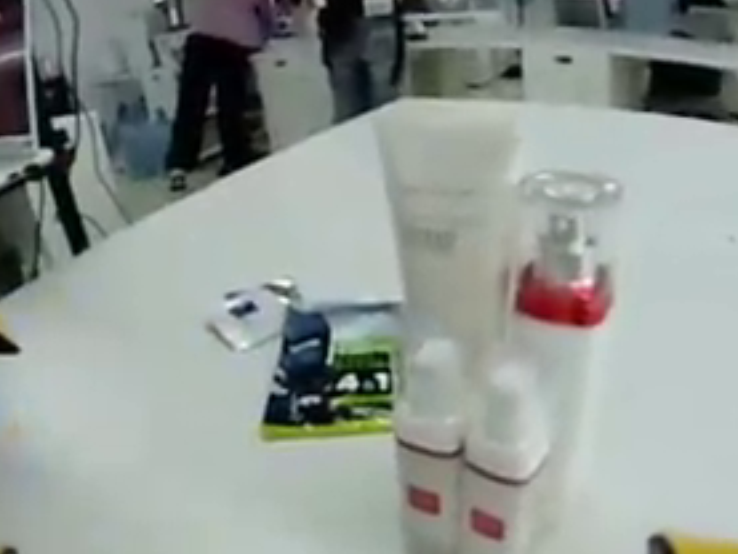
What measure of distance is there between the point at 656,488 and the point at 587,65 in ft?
7.407

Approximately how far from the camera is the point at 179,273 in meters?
0.559

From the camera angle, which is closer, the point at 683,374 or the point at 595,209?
the point at 595,209

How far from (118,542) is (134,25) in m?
4.516

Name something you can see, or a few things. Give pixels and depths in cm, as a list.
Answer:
- tall white tube [448, 243]: 22.0 cm
- red collar [560, 312]: 20.0 cm

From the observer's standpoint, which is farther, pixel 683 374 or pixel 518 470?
pixel 683 374

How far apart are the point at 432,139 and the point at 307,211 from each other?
0.472 m

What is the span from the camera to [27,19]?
53.8 centimetres

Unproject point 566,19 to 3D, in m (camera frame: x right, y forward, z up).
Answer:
(1.443, 3.570, 1.864)

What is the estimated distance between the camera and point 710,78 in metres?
2.604

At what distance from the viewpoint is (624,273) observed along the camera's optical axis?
18.02 inches

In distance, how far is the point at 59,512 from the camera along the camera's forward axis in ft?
0.912

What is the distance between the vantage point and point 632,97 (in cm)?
246.6

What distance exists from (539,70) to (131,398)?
230.2 cm

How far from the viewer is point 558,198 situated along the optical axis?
196 mm

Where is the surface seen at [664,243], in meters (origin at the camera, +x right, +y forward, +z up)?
(0.292, 0.496, 0.035)

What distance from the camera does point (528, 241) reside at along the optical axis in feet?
0.686

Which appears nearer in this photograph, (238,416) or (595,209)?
(595,209)
